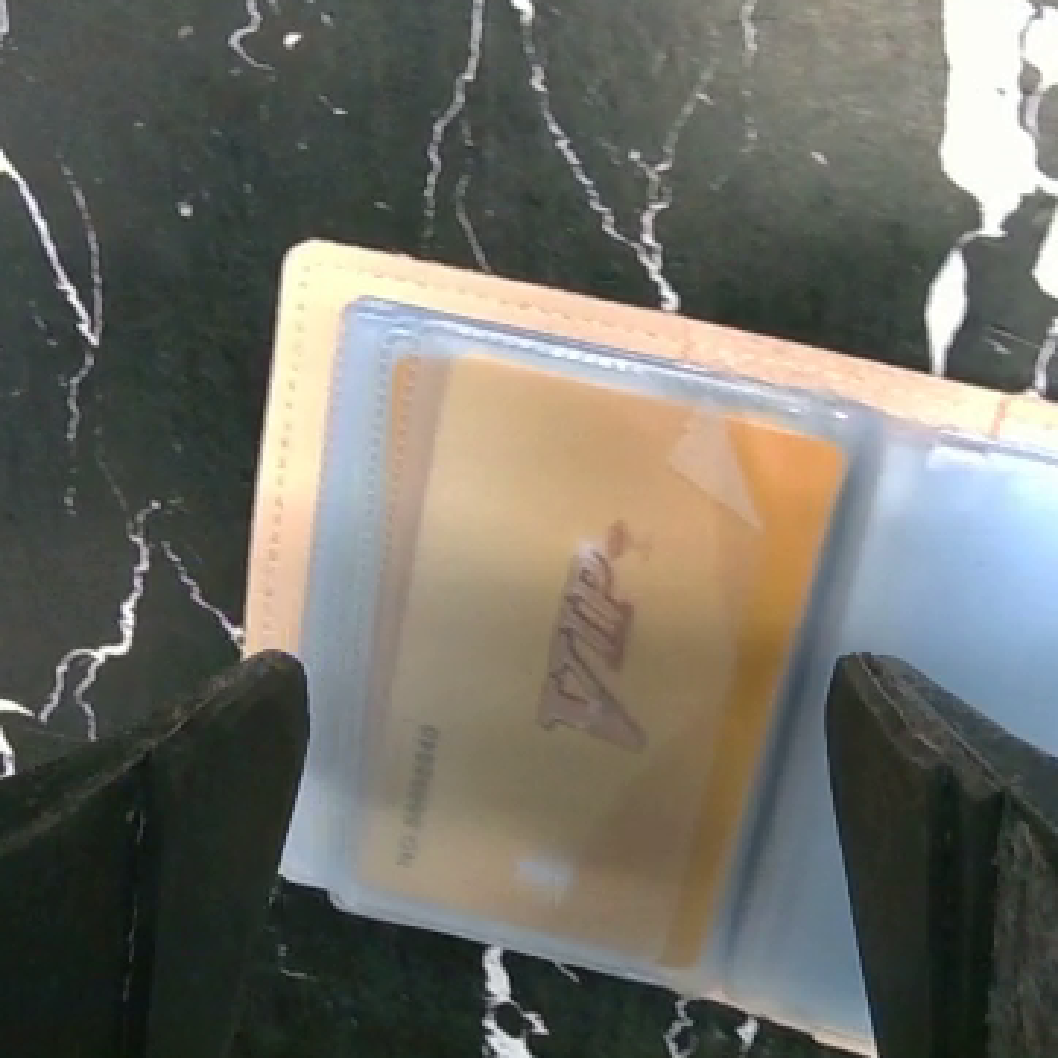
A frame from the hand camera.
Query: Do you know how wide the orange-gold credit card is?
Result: approximately 2.3 inches
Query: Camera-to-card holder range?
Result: approximately 6.7 inches
